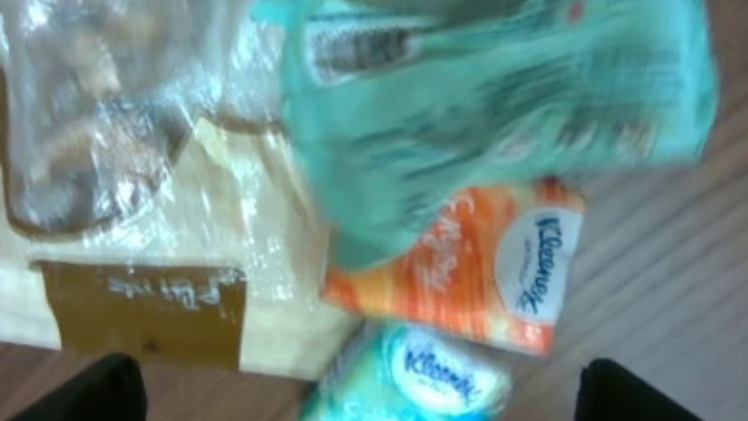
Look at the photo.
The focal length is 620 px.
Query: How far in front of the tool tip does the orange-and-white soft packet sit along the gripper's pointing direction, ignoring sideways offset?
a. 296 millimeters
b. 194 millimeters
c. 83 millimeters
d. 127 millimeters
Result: c. 83 millimeters
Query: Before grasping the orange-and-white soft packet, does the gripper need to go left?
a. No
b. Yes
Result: a. No
